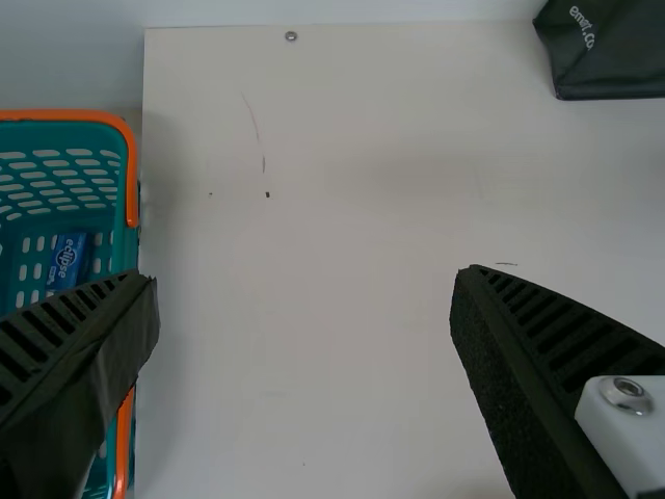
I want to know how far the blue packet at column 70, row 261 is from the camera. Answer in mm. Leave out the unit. 496
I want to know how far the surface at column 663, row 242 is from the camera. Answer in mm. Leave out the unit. 440
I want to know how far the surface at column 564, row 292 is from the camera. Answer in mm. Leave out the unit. 414
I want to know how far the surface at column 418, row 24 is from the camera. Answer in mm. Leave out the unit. 505
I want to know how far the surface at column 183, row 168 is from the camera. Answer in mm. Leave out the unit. 422
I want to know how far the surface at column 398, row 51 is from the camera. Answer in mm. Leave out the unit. 490
